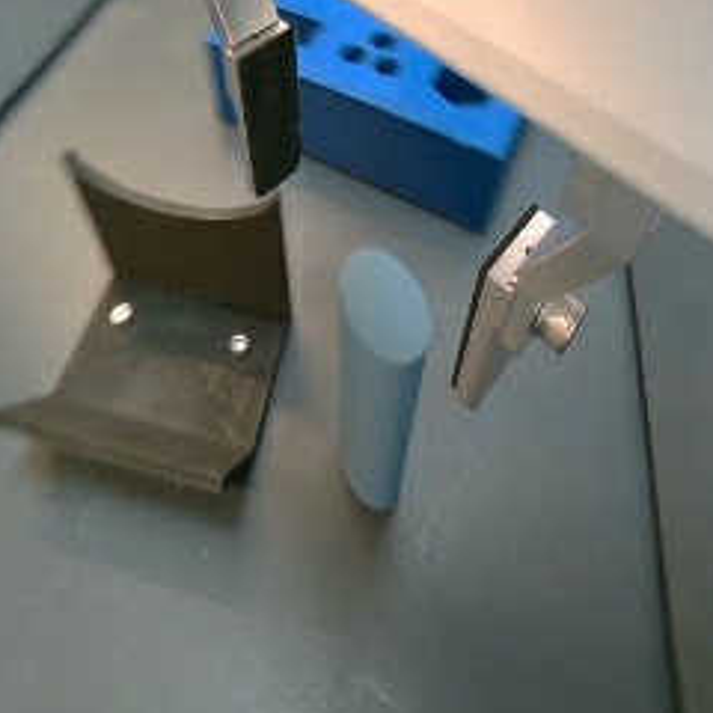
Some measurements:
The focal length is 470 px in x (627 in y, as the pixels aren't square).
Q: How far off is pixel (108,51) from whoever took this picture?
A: About 42.1cm.
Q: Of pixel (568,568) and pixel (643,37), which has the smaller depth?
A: Pixel (643,37).
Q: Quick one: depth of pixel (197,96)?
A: About 39.3cm.
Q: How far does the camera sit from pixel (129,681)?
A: About 20.0cm.
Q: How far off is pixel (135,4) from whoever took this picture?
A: About 46.0cm.
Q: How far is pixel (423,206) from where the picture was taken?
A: About 33.4cm.
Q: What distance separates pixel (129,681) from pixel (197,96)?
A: About 33.9cm.
